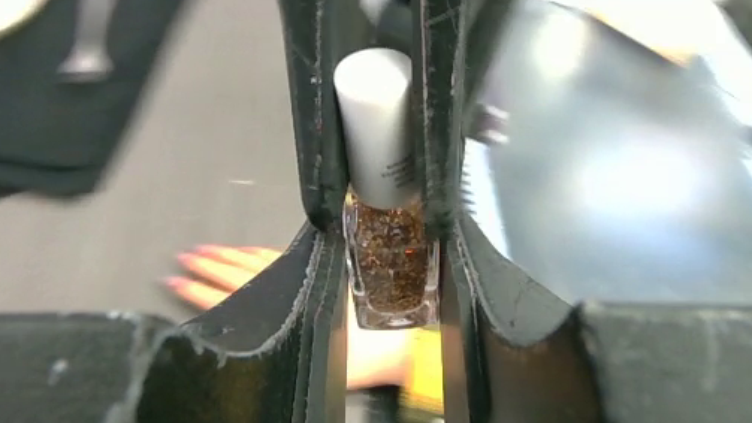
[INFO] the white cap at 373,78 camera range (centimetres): 11
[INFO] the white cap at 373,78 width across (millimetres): 12
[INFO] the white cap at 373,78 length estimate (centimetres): 3
